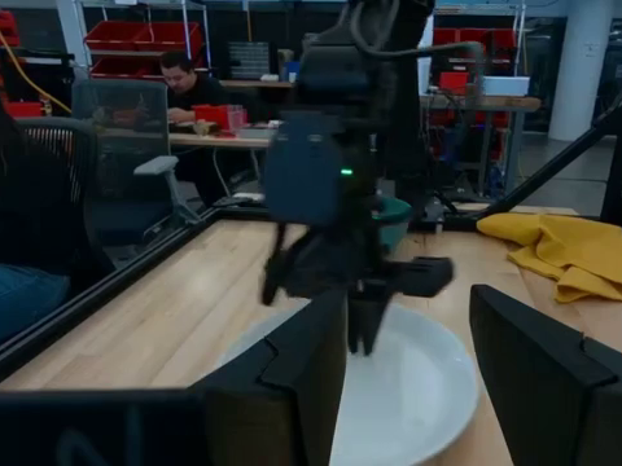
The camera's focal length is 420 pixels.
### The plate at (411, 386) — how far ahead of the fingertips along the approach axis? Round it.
22 centimeters

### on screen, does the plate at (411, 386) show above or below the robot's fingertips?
below

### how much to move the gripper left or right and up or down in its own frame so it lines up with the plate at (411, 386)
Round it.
right by 2 centimeters, down by 20 centimeters

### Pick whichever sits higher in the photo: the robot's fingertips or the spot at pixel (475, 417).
the robot's fingertips

